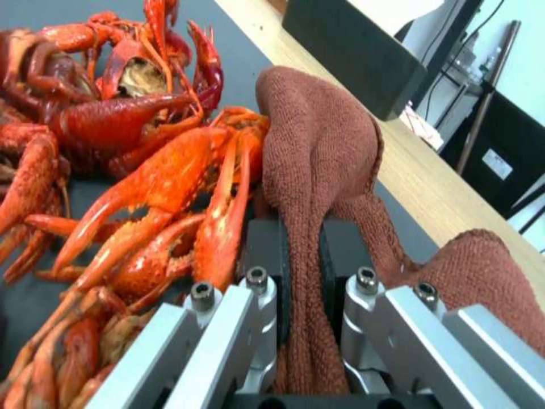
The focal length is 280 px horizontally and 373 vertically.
<question>If I'm looking through this camera, how far away is the towel at <318, 171>? (in cm) Just the number.</question>
<answer>13.1</answer>
<question>Could you estimate how far the spot at <44, 97> is from the camera? (in cm) Just the number.</question>
<answer>13.3</answer>
<question>Not the pixel distance, the real one: how far is the towel at <318, 171> from the spot at <108, 138>? (in cm) Just the number.</question>
<answer>10.4</answer>
<question>Give the depth of the spot at <360, 30> relative to the camera. (in cm) Just the number.</question>
<answer>42.5</answer>
<question>Compute the norm of the vector from the spot at <283, 238> to the spot at <337, 115>. (in cm) Just the number.</question>
<answer>6.8</answer>
<question>What's the spatial distance between the spot at <223, 29> and the spot at <497, 62>? (in cm) Just the number.</question>
<answer>237.8</answer>
<question>whats closer to the camera the spot at <283, 238> or the spot at <108, 138></question>
<answer>spot at <283, 238></answer>
